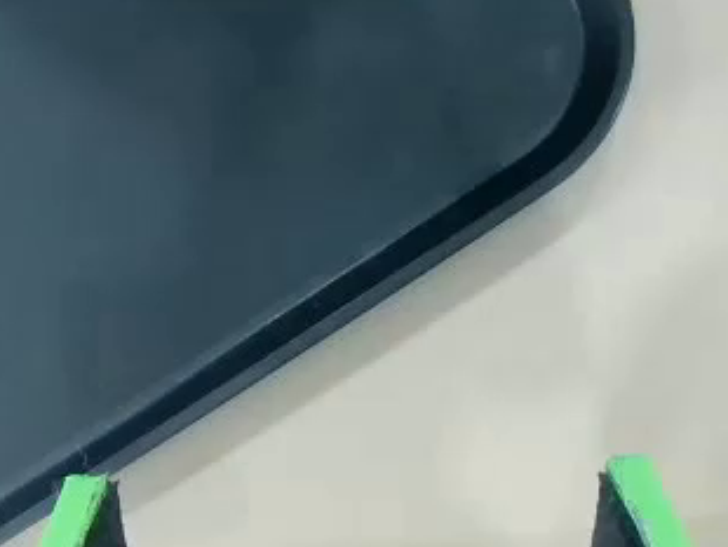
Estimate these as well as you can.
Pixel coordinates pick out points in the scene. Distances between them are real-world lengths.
Tell me how far it is between the point at (722, 271) and the point at (374, 83).
Roughly 122 millimetres.
Along the viewing direction, how far away is the point at (360, 125)?
Roughly 257 millimetres.
Less than 400 millimetres between the lens and the point at (722, 271)?
Yes.
